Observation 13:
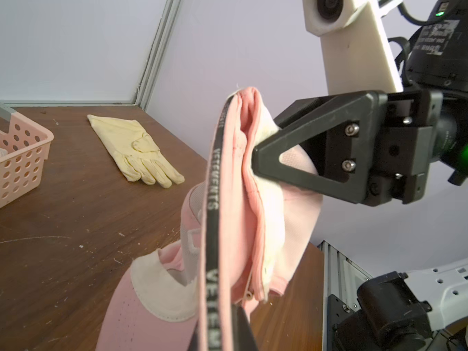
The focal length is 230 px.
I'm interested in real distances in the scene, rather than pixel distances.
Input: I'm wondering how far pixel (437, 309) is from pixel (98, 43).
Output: 77.0cm
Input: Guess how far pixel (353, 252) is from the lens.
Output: 65.9cm
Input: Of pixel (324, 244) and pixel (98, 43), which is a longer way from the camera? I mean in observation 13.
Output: pixel (324, 244)
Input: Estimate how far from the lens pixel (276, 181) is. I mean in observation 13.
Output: 13.3cm
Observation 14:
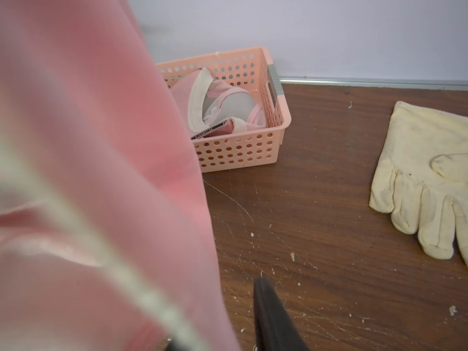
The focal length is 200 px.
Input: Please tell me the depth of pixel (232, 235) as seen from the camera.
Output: 28.1cm
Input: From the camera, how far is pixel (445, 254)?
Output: 23.8cm
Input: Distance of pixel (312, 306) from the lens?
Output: 23.1cm
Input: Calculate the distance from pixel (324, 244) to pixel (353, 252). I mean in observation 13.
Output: 7.8cm
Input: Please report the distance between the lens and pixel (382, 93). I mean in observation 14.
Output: 42.1cm
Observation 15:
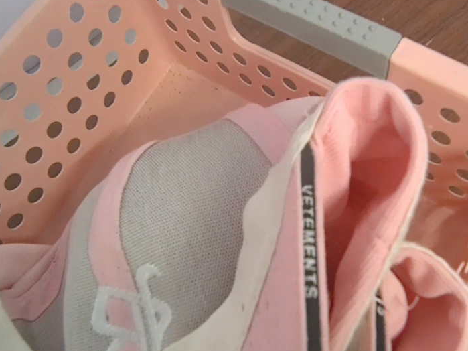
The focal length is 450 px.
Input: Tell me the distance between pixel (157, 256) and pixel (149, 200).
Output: 2.0cm
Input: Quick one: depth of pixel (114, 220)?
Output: 17.3cm
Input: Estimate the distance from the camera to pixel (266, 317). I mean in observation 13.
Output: 37.0cm
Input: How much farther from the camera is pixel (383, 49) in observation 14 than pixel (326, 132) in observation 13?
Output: 22.6cm
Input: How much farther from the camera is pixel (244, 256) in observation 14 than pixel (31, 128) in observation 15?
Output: 4.5cm
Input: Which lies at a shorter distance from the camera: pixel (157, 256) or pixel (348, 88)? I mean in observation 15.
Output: pixel (348, 88)
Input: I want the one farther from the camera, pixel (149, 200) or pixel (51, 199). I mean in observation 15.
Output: pixel (51, 199)
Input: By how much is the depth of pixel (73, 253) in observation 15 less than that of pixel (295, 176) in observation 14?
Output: 14.6cm
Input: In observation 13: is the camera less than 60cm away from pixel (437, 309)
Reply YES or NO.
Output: YES
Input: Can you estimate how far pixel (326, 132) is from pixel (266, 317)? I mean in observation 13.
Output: 32.1cm
